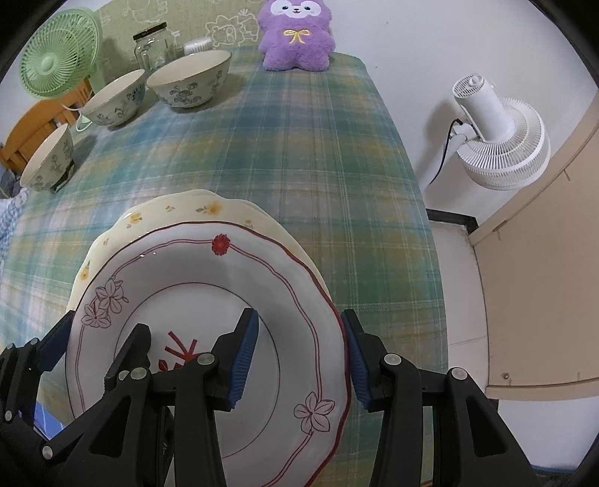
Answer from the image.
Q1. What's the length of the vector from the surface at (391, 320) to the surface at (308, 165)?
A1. 0.164 m

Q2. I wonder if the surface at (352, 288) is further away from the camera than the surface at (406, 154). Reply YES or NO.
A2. NO

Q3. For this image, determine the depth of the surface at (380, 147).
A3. 0.238 m

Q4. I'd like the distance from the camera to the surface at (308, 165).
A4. 0.219 m

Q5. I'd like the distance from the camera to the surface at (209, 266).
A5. 0.133 m

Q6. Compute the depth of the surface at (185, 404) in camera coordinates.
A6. 0.052 m

